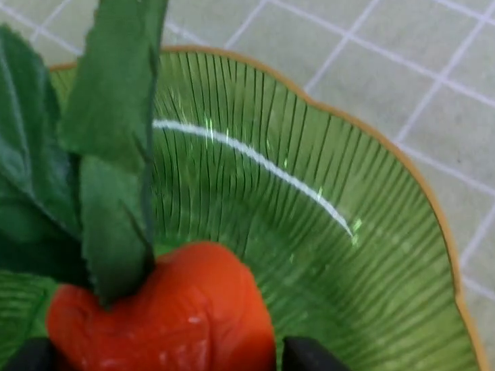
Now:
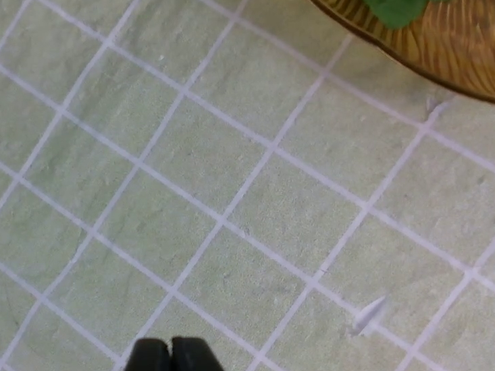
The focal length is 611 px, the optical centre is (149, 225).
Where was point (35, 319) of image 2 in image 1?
out of view
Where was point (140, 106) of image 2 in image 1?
out of view
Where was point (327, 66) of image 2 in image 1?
out of view
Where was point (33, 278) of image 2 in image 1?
out of view
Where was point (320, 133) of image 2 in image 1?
out of view
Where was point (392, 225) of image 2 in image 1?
out of view
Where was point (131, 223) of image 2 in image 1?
out of view
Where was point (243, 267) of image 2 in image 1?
out of view
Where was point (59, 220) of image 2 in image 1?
out of view
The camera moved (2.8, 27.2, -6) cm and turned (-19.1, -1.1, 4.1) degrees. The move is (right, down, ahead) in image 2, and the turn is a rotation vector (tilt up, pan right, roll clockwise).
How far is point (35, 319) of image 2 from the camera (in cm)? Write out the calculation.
Match in image 1: out of view, so can't triangulate
Estimated depth: about 29.9 cm
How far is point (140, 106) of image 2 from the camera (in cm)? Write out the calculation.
Match in image 1: out of view, so can't triangulate
Estimated depth: about 29.4 cm
